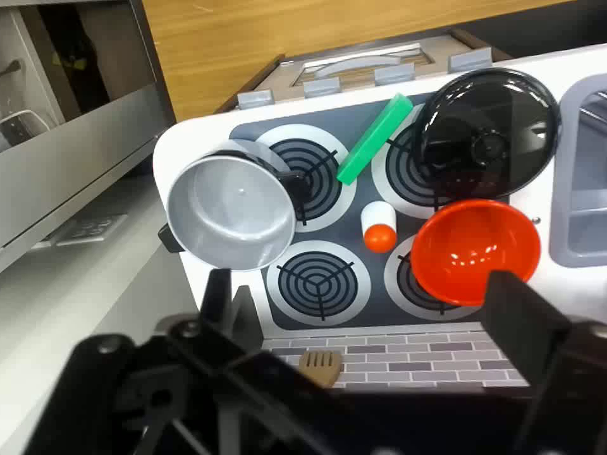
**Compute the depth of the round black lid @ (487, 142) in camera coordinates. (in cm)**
42.4

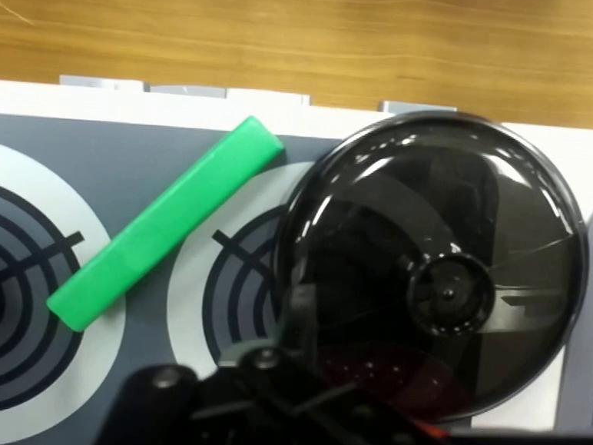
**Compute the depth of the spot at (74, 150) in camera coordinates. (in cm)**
21.1

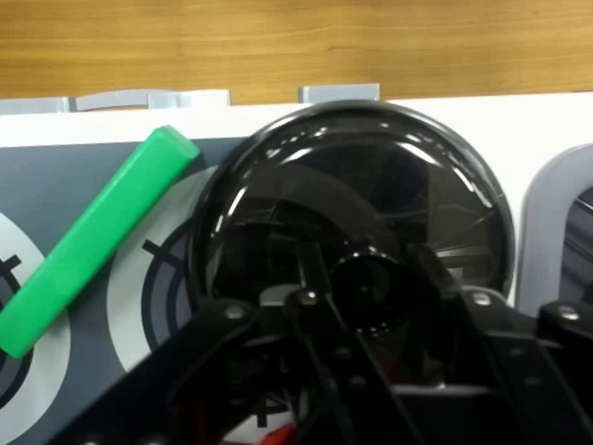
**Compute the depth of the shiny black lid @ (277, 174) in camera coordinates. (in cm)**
17.5

